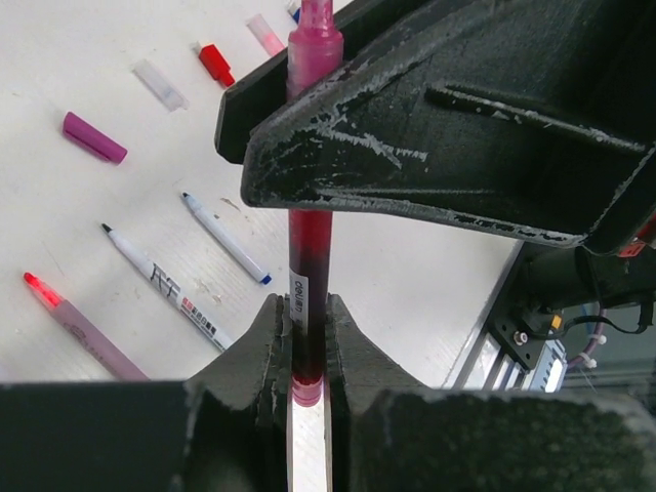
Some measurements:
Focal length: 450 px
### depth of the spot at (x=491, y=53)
Roughly 83 millimeters from the viewpoint.

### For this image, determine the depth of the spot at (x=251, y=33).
391 millimeters, roughly.

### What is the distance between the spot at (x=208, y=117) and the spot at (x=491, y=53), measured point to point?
That's roughly 294 millimeters.

